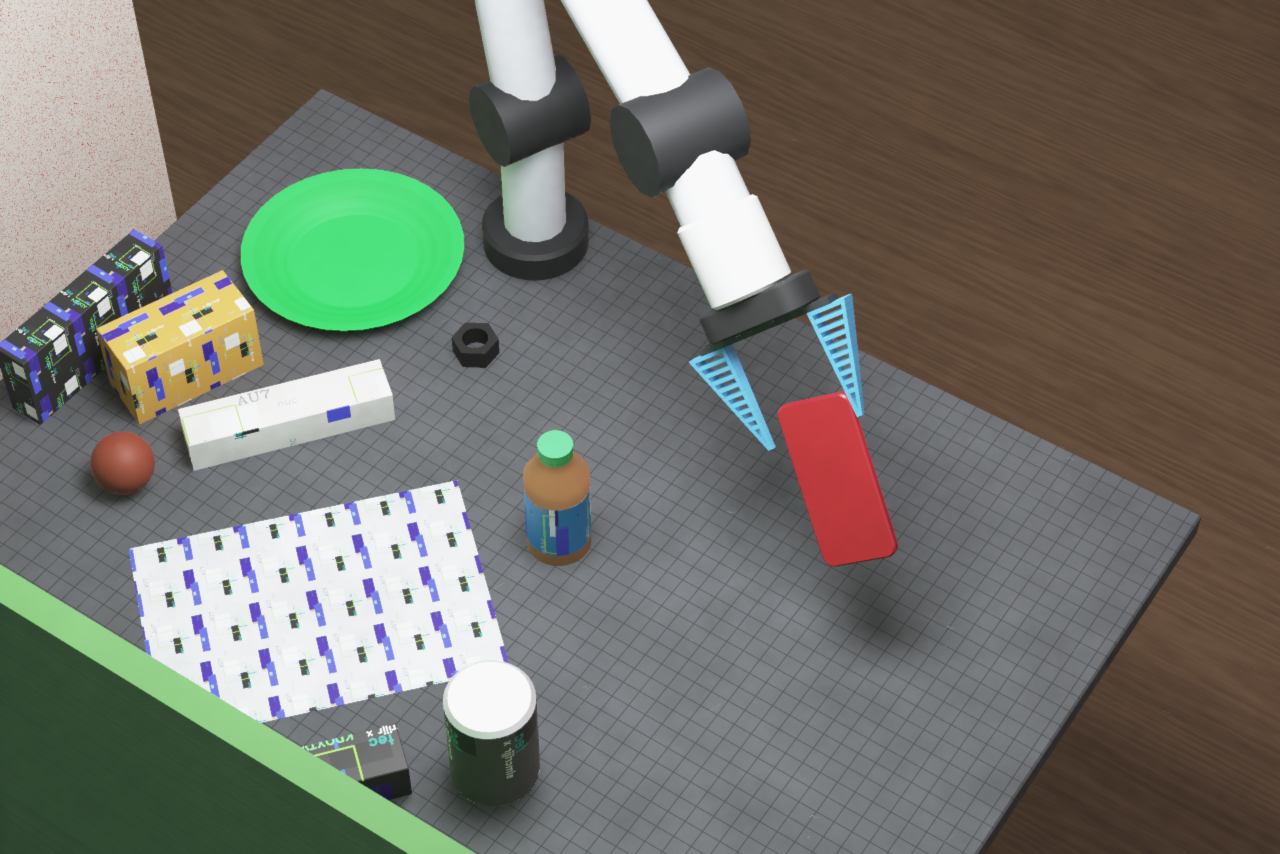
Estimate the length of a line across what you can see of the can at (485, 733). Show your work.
Actual span ≈ 7.2 cm
Edge pixels: (447, 736), (537, 730)
Span in pixels = √((537 − 447)² + (736 − 730)²) = 90 px
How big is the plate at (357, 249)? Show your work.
Actual span ≈ 21.5 cm
Edge pixels: (241, 249), (463, 249)
Span in pixels = 463 − 241 = 222 px
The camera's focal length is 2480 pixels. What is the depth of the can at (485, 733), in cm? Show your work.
Depth = focal length × actual span ÷ span in pixels = 2480 × 7.2 ÷ 90 = 198.4 cm
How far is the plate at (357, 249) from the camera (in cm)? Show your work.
Depth = focal length × actual span ÷ span in pixels = 2480 × 21.5 ÷ 222 = 240.2 cm
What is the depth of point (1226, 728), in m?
2.844
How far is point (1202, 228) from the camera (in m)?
3.351
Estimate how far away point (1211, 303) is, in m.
3.264
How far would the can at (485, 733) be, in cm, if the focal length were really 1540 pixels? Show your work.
Depth = focal length × actual span ÷ span in pixels = 1540 × 7.2 ÷ 90 = 123.2 cm
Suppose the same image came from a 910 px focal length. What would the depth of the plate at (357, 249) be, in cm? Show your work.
Depth = focal length × actual span ÷ span in pixels = 910 × 21.5 ÷ 222 = 88.1 cm
